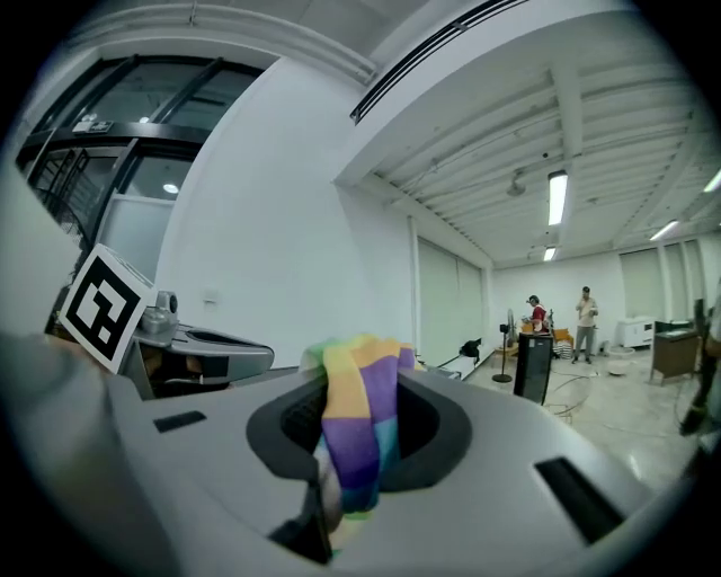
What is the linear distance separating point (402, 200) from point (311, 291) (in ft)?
5.214

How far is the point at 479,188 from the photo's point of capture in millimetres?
1770

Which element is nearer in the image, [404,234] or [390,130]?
[390,130]

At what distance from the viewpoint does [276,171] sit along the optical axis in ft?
3.809

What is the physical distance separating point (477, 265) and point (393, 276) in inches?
151.55

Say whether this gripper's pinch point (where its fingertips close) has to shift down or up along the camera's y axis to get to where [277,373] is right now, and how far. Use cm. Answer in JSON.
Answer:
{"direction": "down", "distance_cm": 40.7}

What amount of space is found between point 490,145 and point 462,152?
297 mm

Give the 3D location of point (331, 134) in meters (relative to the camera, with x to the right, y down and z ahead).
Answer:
(-0.356, -1.683, 1.530)

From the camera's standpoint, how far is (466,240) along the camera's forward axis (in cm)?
334.8

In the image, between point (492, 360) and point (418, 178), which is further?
point (492, 360)

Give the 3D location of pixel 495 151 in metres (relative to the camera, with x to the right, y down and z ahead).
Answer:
(1.303, -1.319, 1.170)

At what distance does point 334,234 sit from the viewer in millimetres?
1452

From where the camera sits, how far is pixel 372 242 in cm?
173.0

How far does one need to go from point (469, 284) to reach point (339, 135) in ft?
13.642

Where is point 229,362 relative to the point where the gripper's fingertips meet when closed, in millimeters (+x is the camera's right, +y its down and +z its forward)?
(-112, 16, 14)

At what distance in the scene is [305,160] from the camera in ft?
4.360

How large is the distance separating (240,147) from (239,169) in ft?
0.794

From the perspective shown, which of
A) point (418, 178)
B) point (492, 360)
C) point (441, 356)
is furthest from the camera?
point (492, 360)

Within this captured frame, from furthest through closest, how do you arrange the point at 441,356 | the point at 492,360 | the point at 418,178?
1. the point at 492,360
2. the point at 441,356
3. the point at 418,178

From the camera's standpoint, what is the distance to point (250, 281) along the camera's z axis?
100.5cm

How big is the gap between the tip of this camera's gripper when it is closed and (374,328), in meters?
1.562

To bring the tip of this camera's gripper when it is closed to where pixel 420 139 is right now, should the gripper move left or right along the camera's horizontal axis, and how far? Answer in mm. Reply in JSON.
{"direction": "right", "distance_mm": 528}

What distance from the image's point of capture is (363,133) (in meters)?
1.142

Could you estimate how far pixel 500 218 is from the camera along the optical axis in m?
2.345

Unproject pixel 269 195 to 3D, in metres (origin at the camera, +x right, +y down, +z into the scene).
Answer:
(-0.718, -0.683, 1.123)

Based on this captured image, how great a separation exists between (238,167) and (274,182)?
1.021 ft

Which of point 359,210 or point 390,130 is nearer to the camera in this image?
point 390,130
